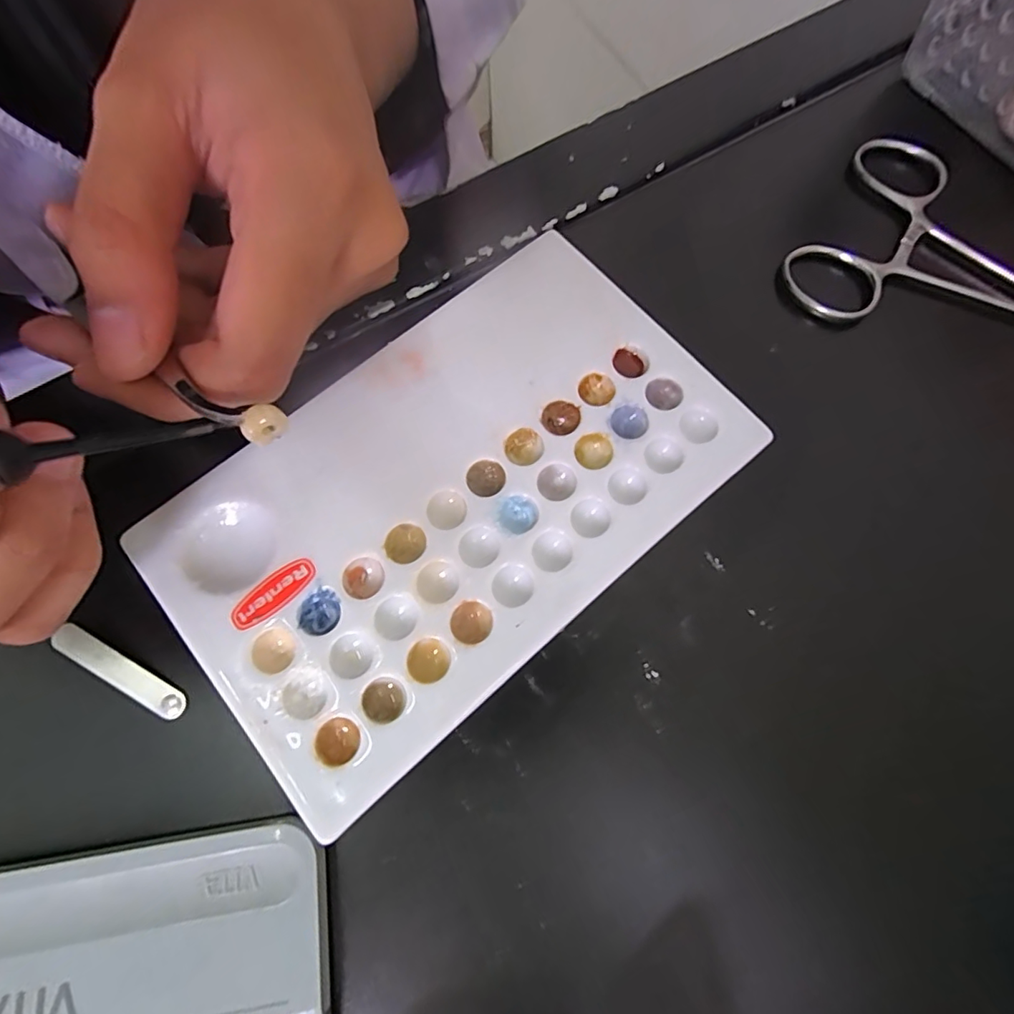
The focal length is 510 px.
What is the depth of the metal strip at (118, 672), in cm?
13.1
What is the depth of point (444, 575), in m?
0.135
